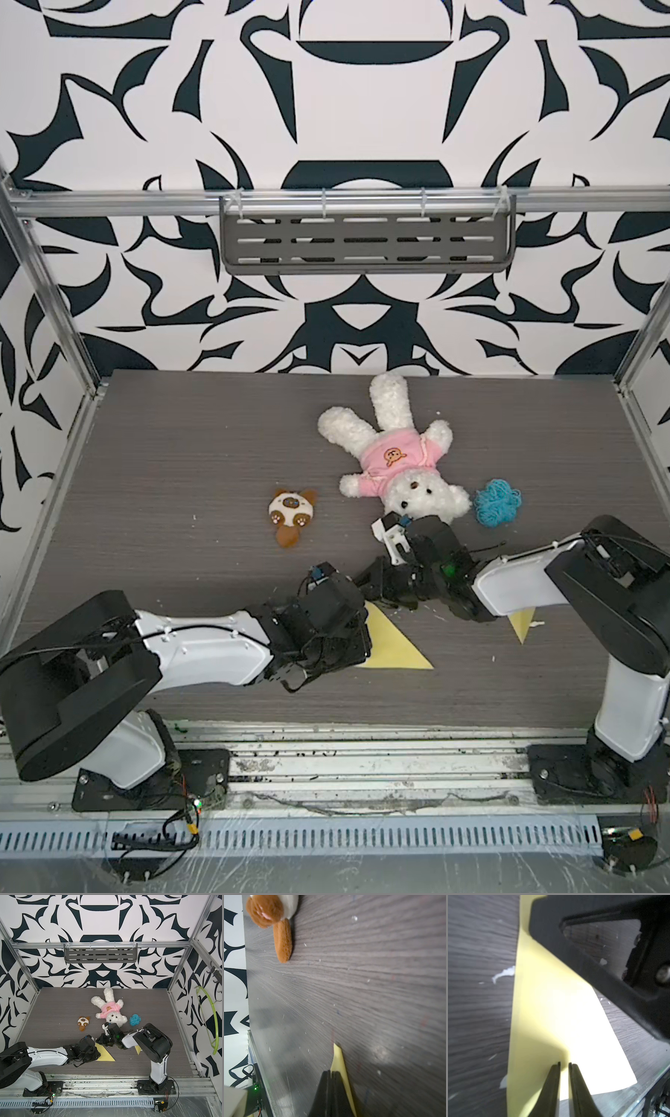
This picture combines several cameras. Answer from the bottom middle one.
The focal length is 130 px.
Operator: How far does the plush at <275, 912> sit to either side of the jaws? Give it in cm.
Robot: 5.5 cm to the left
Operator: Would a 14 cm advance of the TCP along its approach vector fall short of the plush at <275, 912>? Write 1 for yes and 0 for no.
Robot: 0
